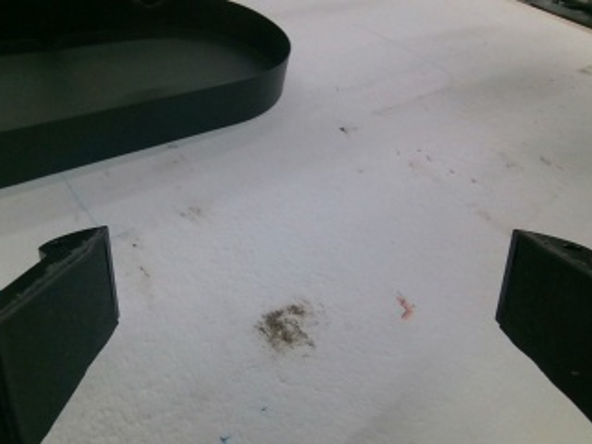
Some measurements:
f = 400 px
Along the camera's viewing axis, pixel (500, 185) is 27.0 cm out.
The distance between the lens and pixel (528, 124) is 34.5 cm.
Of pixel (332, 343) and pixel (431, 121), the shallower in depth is pixel (332, 343).
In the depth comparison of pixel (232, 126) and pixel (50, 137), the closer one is pixel (50, 137).
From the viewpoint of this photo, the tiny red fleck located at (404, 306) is 18.5 cm away.
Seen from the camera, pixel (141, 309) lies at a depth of 15.7 cm.
